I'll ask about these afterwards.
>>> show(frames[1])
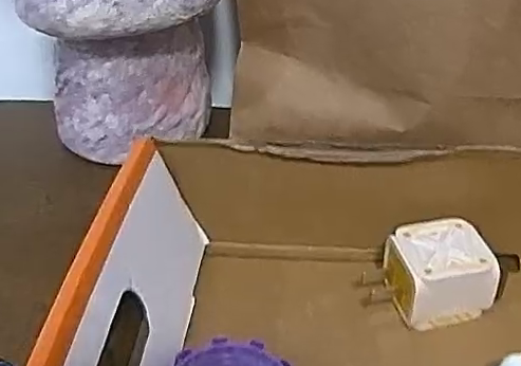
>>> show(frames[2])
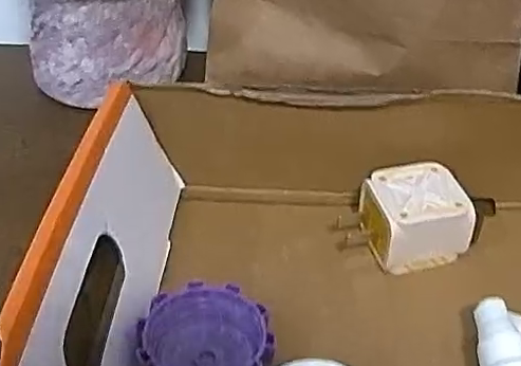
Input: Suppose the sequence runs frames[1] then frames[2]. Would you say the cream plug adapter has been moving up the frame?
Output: Yes.
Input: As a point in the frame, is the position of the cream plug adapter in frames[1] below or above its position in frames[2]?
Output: Below.
